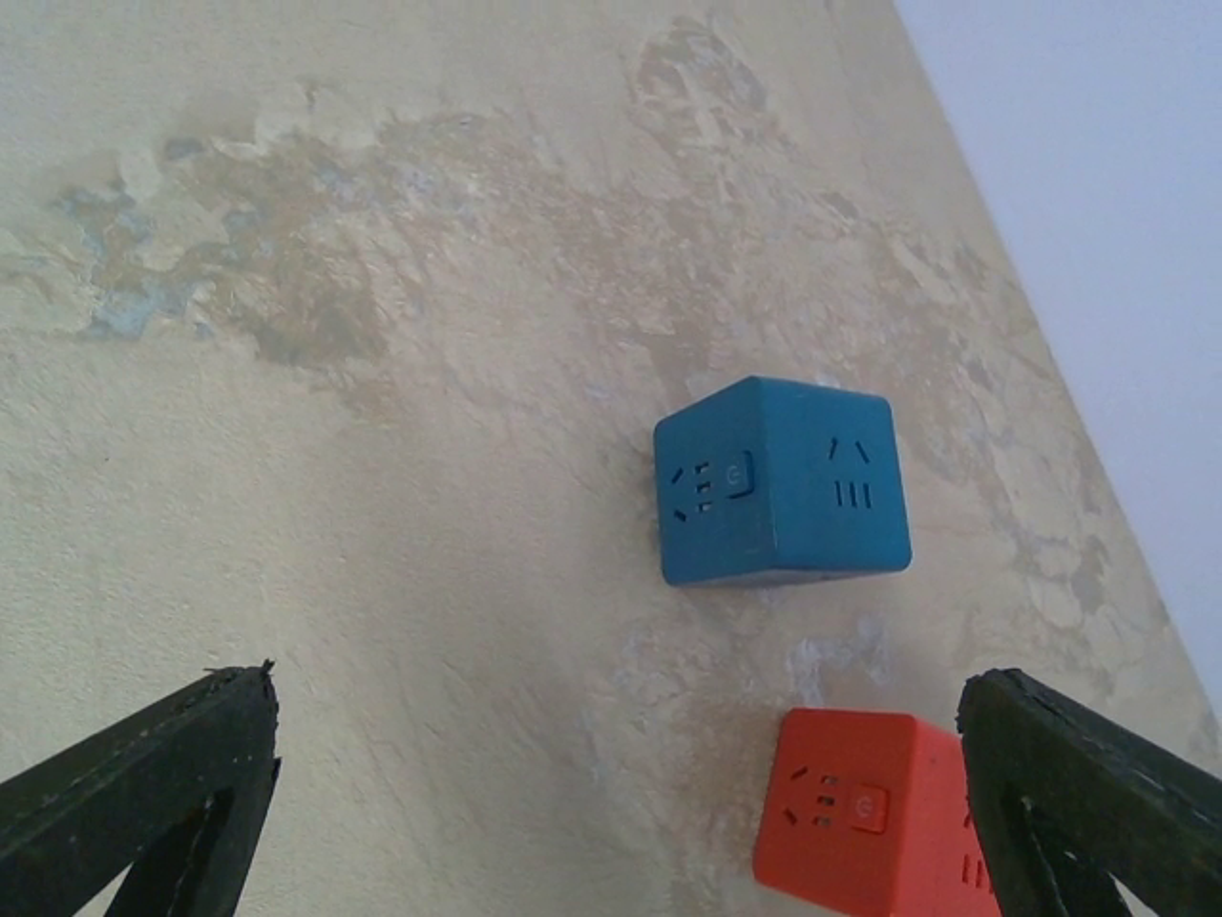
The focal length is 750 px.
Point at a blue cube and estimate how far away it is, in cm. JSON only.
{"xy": [783, 478], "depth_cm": 21.9}
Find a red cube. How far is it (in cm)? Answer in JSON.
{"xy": [869, 812], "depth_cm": 22.0}
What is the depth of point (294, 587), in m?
0.202
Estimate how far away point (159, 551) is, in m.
0.188
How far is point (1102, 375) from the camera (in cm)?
41.6
